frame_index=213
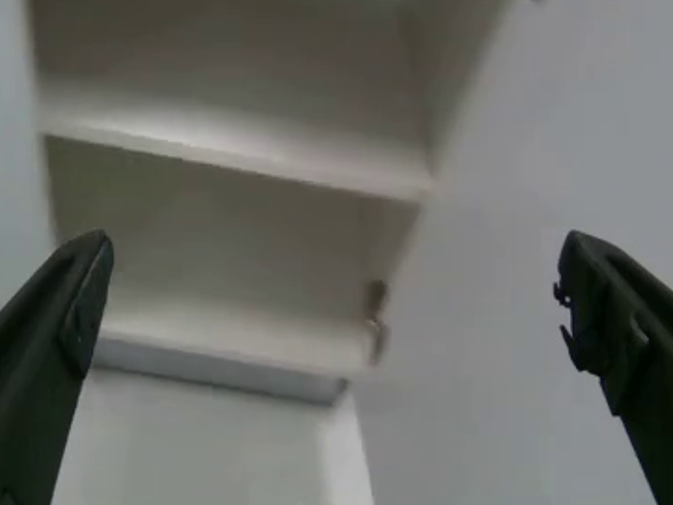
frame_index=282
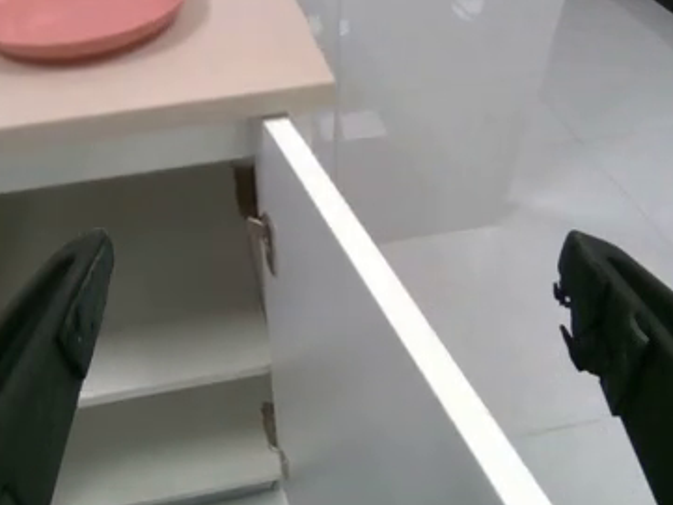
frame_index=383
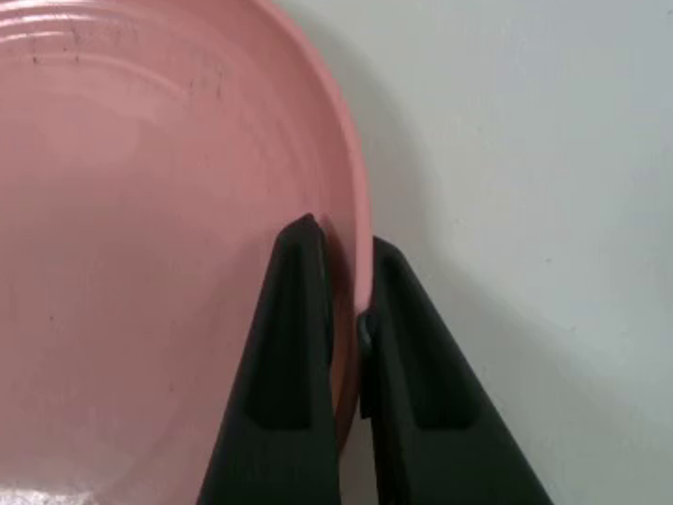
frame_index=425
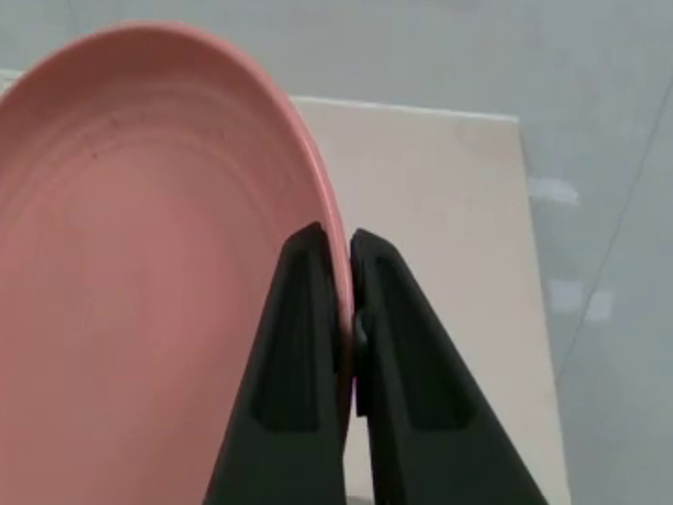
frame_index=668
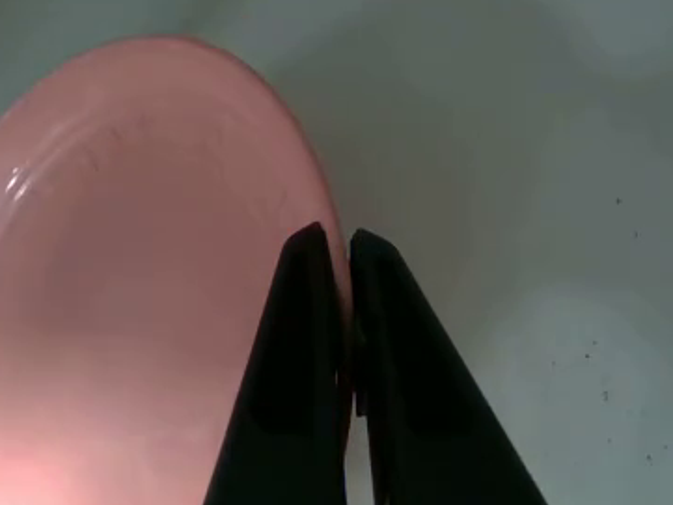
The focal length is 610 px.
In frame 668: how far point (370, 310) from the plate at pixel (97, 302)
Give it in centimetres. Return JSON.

{"estimate_cm": 9.4}

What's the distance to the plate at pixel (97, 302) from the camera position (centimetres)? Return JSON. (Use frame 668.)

{"estimate_cm": 15.9}

